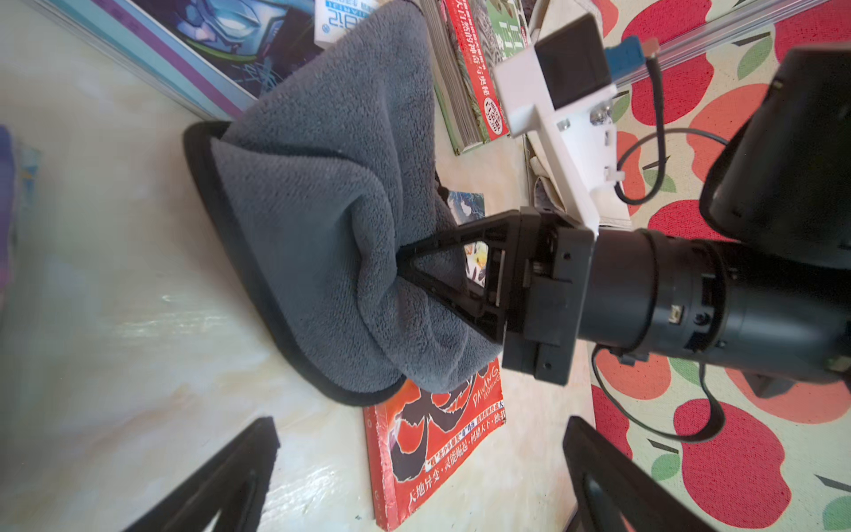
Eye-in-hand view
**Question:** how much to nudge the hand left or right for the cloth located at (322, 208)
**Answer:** Left: 4.3 cm.

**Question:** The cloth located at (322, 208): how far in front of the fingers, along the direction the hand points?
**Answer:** 6.4 cm.

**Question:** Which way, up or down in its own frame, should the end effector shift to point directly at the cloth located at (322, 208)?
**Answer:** Up.

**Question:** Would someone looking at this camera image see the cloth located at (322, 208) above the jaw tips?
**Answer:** Yes.

